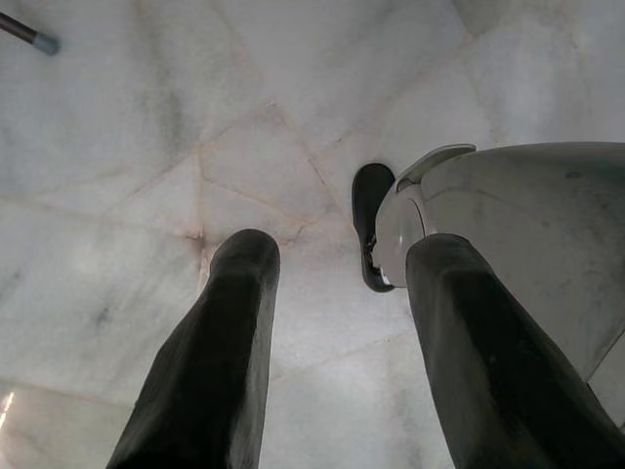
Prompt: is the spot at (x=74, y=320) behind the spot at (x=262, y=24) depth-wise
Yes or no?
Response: yes

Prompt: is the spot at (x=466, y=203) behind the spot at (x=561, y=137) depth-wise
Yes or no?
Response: no

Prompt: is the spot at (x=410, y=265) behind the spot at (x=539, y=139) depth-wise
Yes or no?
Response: no

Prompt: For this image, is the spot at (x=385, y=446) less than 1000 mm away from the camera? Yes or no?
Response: yes

